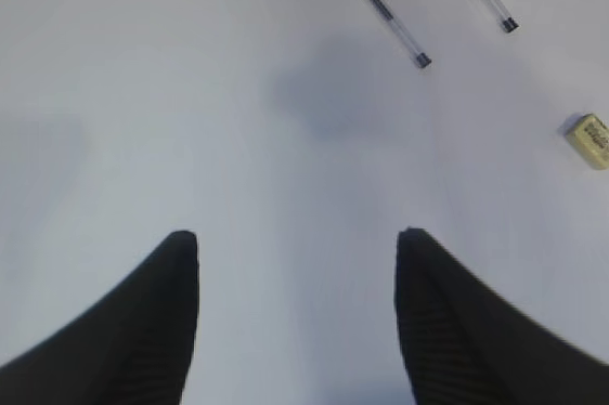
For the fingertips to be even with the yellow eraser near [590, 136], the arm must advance 23.1 cm.
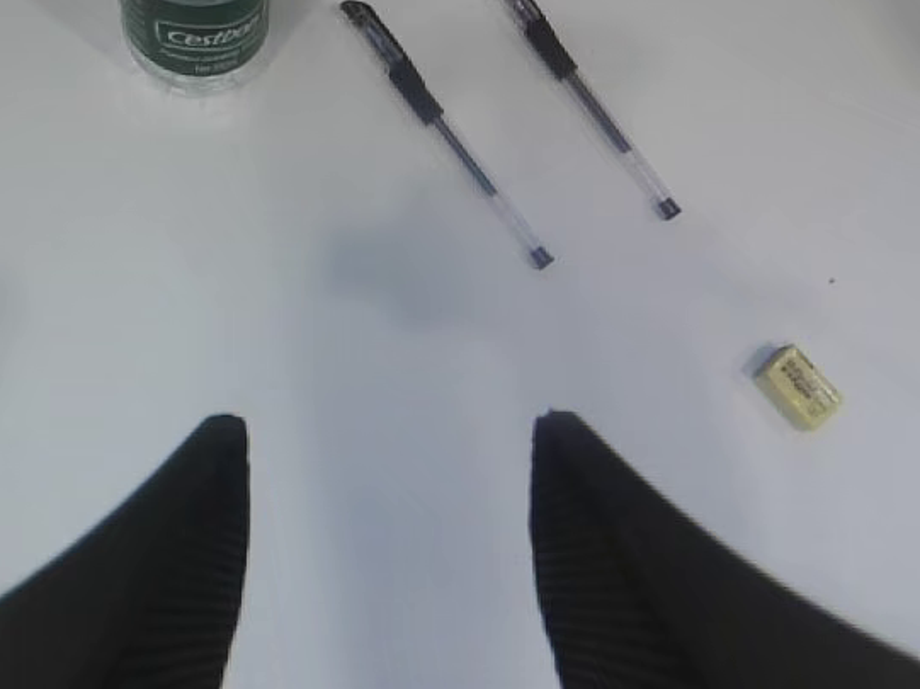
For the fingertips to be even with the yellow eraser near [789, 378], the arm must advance 22.5 cm.
